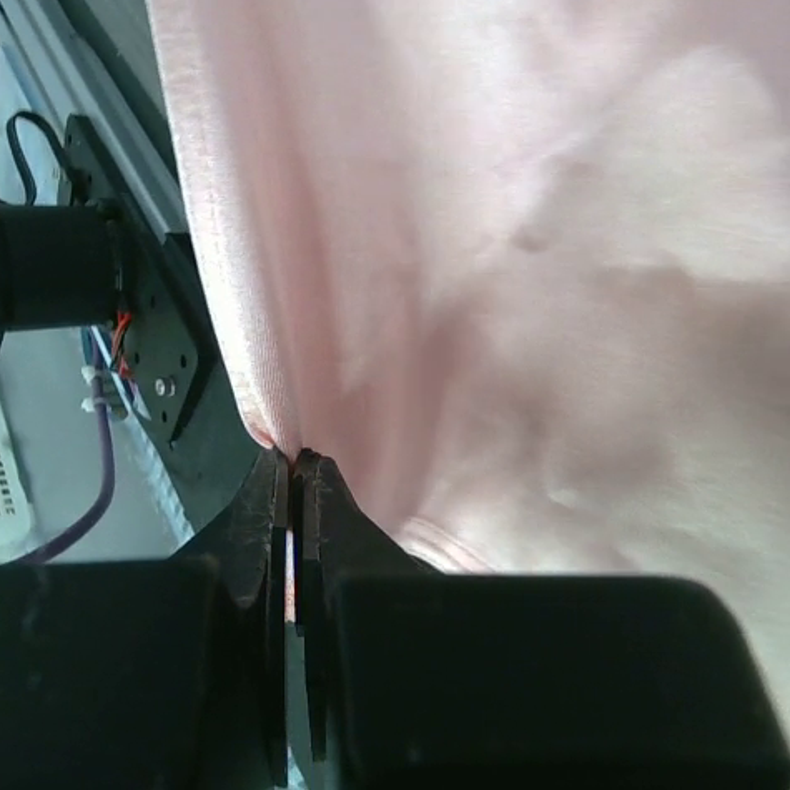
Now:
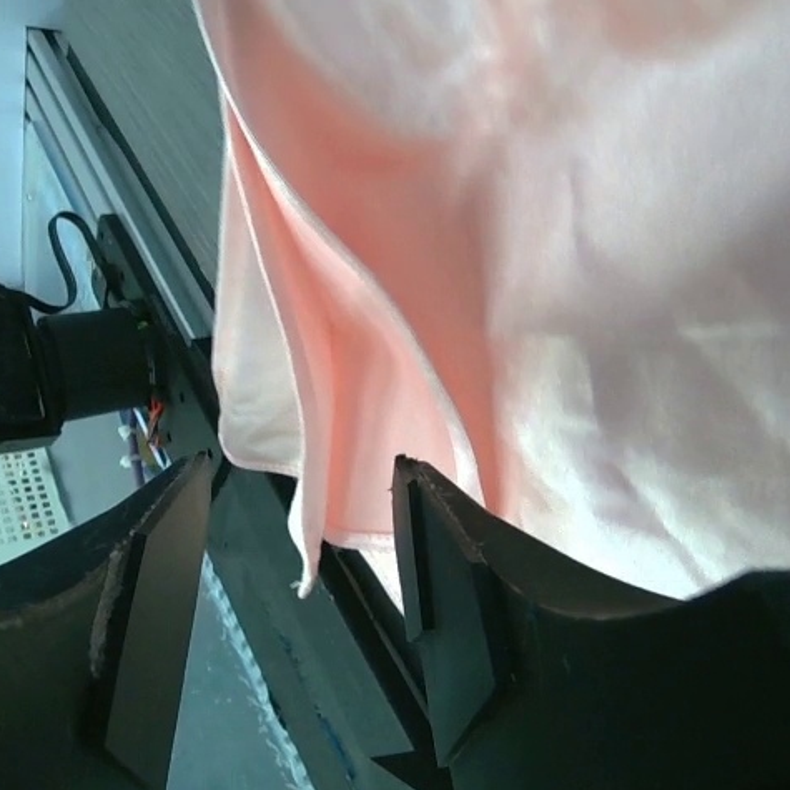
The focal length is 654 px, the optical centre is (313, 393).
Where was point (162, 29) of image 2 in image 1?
out of view
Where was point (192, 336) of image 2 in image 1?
[166, 230]
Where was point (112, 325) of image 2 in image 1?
[72, 219]
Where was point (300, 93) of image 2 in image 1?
out of view
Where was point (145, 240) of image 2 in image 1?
[118, 134]
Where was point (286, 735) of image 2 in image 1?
hidden
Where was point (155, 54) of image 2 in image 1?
out of view
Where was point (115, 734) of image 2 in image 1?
on the gripper
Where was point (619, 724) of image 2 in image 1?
on the gripper
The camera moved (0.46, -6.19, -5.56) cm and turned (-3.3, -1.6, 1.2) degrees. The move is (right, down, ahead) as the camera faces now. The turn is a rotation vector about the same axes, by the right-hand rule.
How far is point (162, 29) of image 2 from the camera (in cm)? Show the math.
Same point in image 1: out of view, so can't triangulate
Depth ≈ 32.7 cm
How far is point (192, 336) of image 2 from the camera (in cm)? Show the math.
Same point in image 1: (166, 230)
Lens distortion: small
With the camera's turn undone = (166, 230) rotated by (3.3, 1.6, -1.2) degrees = (179, 193)
Parallax in y = 193 - 336 = -143 px
Pixels from centre = 193 - 393 = -200 px
Depth = (focal length * move down - pixels from centre * move ahead) / parallax = (654 * (-6.19) - (-200) * (-5.56)) / (-143) = (-4048.26 - 1112) / (-143) = -5160.26 / (-143) = 36.1 cm
